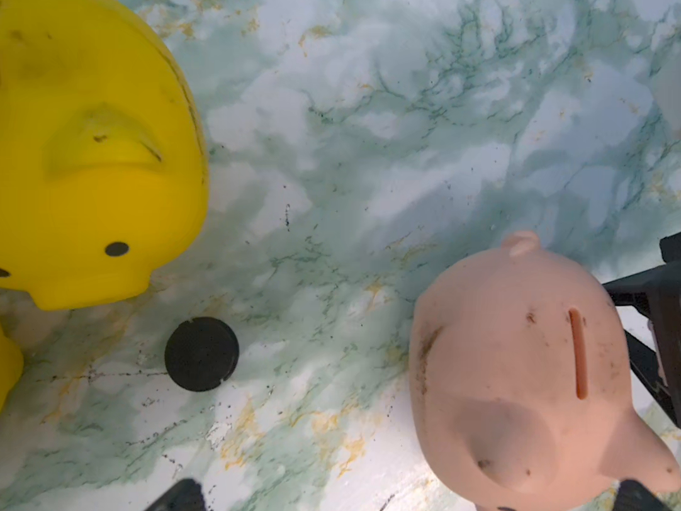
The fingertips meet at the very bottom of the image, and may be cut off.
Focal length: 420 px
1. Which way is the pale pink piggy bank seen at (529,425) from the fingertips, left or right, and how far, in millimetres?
44 right
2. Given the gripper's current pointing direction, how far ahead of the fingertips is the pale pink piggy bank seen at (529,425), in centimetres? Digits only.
4.3
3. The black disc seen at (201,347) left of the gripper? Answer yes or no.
yes
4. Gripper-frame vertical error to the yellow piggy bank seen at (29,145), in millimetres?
60 up
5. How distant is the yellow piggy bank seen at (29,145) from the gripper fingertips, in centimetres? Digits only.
14.3
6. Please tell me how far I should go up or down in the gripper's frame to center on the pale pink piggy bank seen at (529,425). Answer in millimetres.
23 down
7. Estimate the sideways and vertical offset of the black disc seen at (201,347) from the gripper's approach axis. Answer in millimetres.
103 left and 47 down
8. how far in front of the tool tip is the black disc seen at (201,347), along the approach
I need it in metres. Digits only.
0.116
